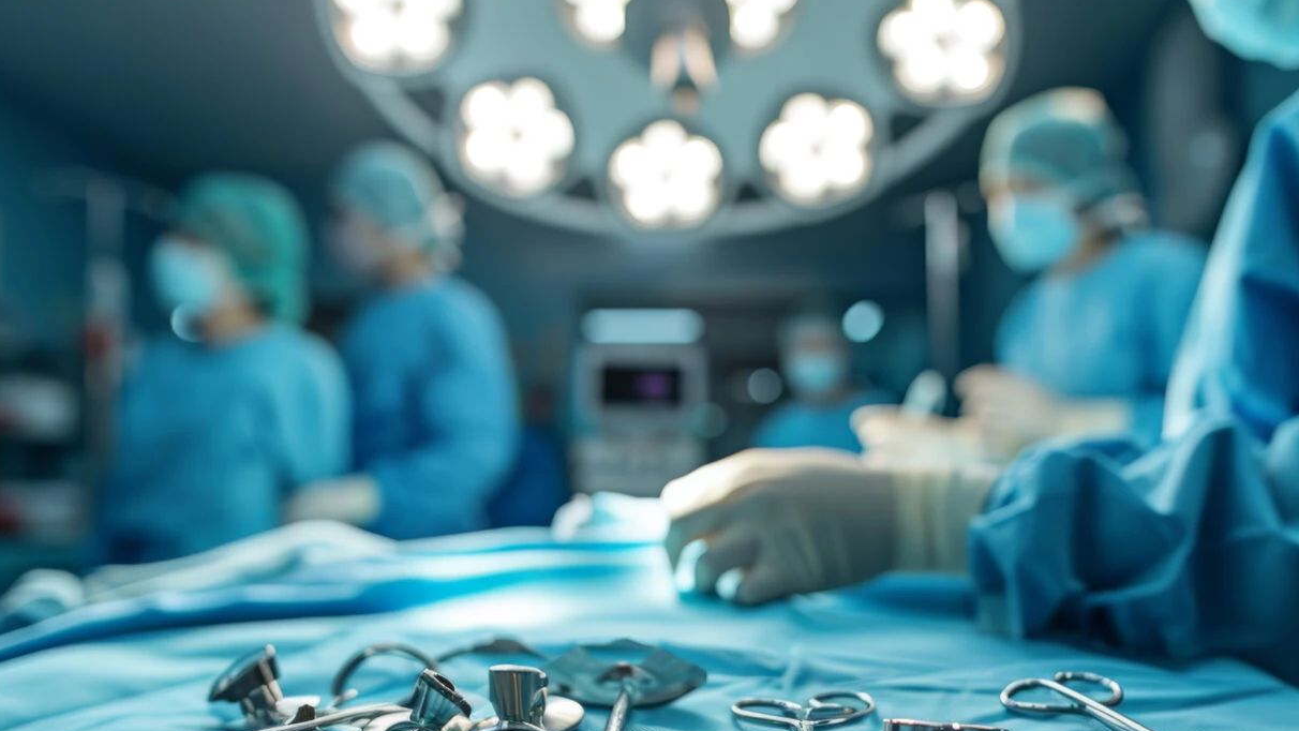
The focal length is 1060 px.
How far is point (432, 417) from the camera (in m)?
1.411
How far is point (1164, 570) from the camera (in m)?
0.474
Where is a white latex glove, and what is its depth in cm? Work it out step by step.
Location: (819, 521)
Edge pixels: (669, 532), (981, 507)
Size in the image = √((981 − 669)² + (532 − 507)²) = 313 px
Real size ≈ 18.4 cm
Distance = focal length × real size / size in the image = 1060 × 18.4 / 313 = 62.3 cm
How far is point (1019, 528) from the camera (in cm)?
49.7
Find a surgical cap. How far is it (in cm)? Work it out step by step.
Location: (1059, 146)
Edge pixels: (986, 135), (1124, 155)
Size in the image = √((1124 − 986)² + (155 − 135)²) = 139 px
Real size ≈ 18.7 cm
Distance = focal length × real size / size in the image = 1060 × 18.7 / 139 = 142.6 cm
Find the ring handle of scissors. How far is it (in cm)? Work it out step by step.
Location: (807, 711)
Edge pixels: (733, 713), (875, 706)
Size in the image = √((875 − 733)² + (713 − 706)²) = 142 px
Real size ≈ 5.2 cm
Distance = focal length × real size / size in the image = 1060 × 5.2 / 142 = 38.8 cm
